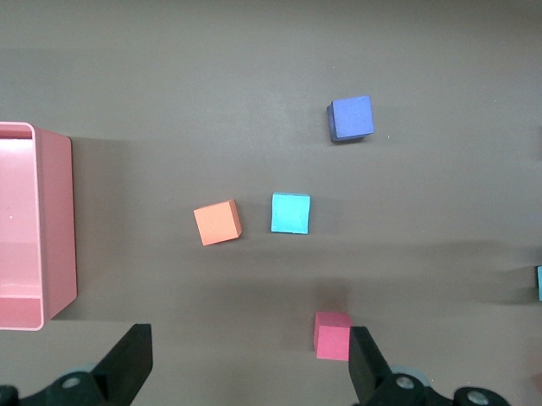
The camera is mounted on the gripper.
Judge whether the spot at (229, 16) lies more than 80 cm away from the camera. No
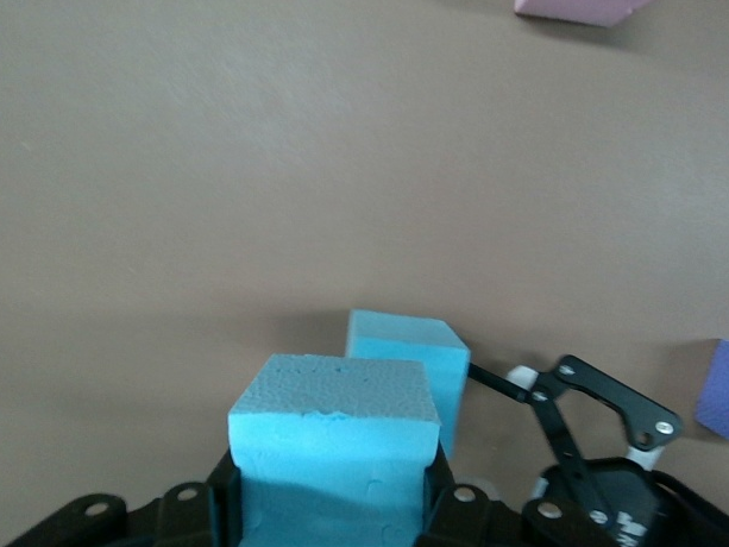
Judge whether the spot at (126, 230) lies more than 16 cm away from the camera. Yes
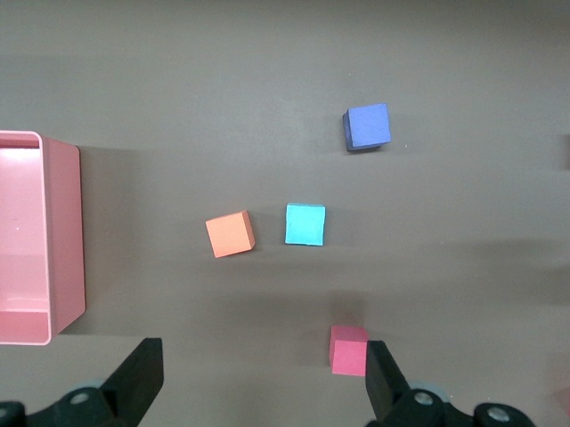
Judge whether the spot at (4, 206) lies more than 50 cm away from the camera. Yes
